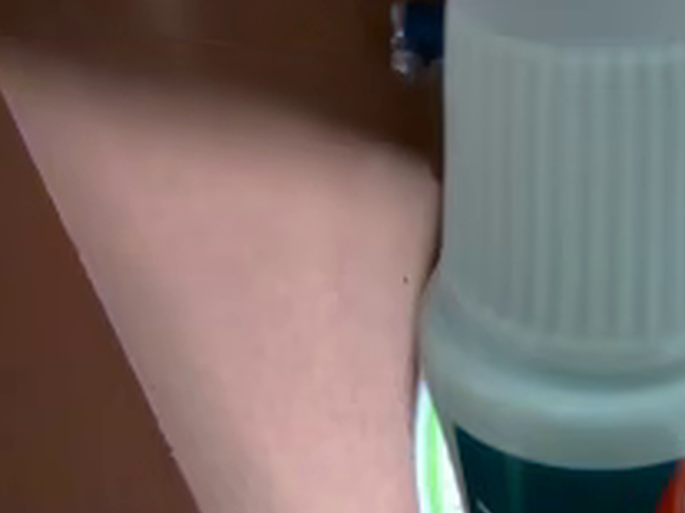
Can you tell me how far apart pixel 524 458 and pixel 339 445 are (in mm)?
97

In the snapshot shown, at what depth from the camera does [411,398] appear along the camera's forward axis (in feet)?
0.491

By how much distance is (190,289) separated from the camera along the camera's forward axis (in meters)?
0.149

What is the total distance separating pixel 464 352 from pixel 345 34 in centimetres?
8.2

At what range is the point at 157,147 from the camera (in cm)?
14.3

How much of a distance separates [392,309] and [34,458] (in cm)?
4.6

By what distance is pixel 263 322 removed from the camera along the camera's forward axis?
14.9 centimetres

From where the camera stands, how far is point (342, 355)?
149 millimetres

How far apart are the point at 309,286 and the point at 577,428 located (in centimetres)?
9.2

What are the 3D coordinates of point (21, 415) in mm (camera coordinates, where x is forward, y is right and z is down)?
(128, -34, 17)

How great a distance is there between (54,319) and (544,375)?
93mm

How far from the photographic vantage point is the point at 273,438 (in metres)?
0.154

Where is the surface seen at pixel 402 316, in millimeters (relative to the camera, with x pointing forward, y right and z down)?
(146, 8, 8)

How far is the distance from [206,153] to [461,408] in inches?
3.47

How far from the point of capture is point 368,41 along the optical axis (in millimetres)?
135

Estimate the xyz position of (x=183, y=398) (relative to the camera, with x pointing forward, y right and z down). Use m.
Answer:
(0.154, -0.020, 0.019)

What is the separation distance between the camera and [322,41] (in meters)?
0.136

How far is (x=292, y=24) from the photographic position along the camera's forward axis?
0.136 metres
